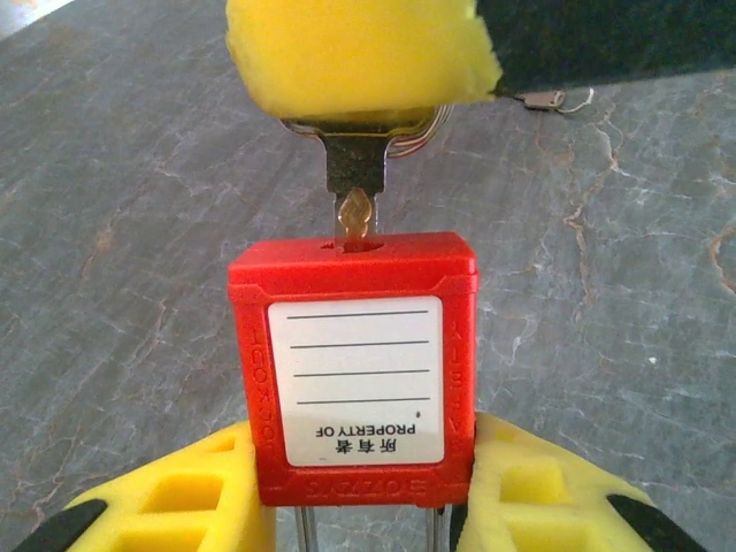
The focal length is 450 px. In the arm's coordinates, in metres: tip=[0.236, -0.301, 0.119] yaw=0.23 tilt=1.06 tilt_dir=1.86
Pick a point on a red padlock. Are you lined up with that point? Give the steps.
Red padlock: pixel (354, 368)
Where the gripper would land if it went straight down: (368, 444)
Offset right in the image ≈ 0.001 m
Offset up in the image ≈ 0.005 m
Image right, in the arm's axes = (cos(yaw), sin(yaw)) = (cos(0.23), sin(0.23)) = (0.974, 0.228)
Image up, in the arm's axes = (-sin(yaw), cos(yaw)) = (-0.228, 0.974)
Move = offset right · image right + offset up · image up = 0.001 · (0.974, 0.228) + 0.005 · (-0.228, 0.974) = (0.000, 0.005) m
Target = tip + move = (0.236, -0.301) + (0.000, 0.005) = (0.236, -0.296) m
Distance to move = √(0.000² + 0.005²) = 0.005 m
Lined up (within 0.02 m)? 0.005 < 0.02, so yes
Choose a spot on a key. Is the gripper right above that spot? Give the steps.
Key: pixel (354, 194)
Where the gripper would land if it went straight down: (368, 444)
Offset right in the image ≈ 0.003 m
Offset up in the image ≈ 0.028 m
Image right, in the arm's axes = (cos(yaw), sin(yaw)) = (cos(0.23), sin(0.23)) = (0.974, 0.228)
Image up, in the arm's axes = (-sin(yaw), cos(yaw)) = (-0.228, 0.974)
Move = offset right · image right + offset up · image up = 0.003 · (0.974, 0.228) + 0.028 · (-0.228, 0.974) = (-0.003, 0.028) m
Target = tip + move = (0.236, -0.301) + (-0.003, 0.028) = (0.233, -0.273) m
Distance to move = √((-0.003)² + 0.028²) = 0.028 m
Lined up (within 0.02 m)? 0.028 ≥ 0.02, so no
